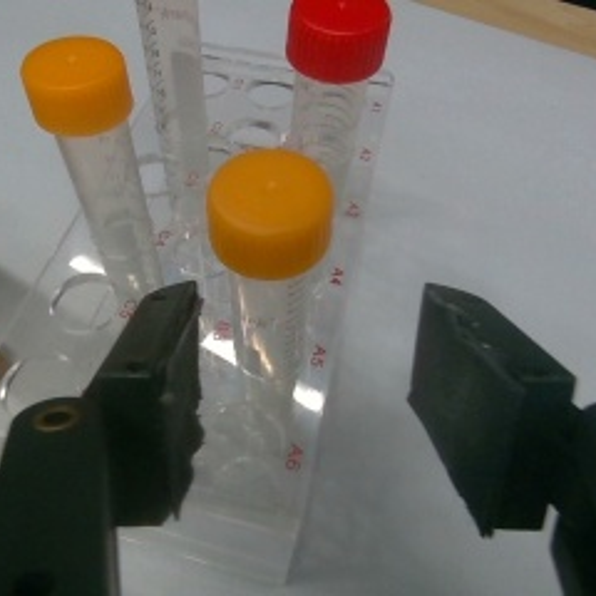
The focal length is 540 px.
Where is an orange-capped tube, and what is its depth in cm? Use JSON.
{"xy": [75, 70], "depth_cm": 10.5}
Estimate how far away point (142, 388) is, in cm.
7.1
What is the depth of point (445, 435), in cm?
8.7
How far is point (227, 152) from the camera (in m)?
0.169
